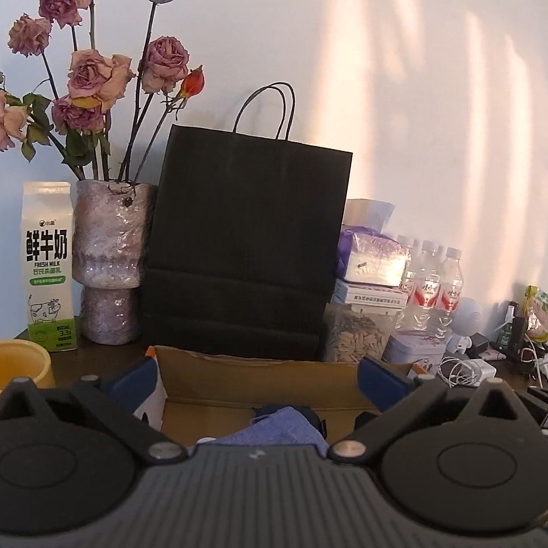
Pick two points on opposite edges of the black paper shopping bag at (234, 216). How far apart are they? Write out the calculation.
True span ~ 25.0 cm
Edge pixels: (155, 205), (338, 231)
Span in the image = sqrt((338 - 155)**2 + (231 - 205)**2) = 185 px
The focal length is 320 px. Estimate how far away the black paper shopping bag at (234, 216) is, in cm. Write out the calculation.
Depth = focal length * true span / span in the image = 320 * 25.0 / 185 = 43.2 cm
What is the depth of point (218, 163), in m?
0.397
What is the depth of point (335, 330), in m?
0.458
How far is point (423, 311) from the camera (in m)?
0.542
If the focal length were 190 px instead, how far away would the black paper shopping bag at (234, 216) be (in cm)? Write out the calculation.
Depth = focal length * true span / span in the image = 190 * 25.0 / 185 = 25.7 cm
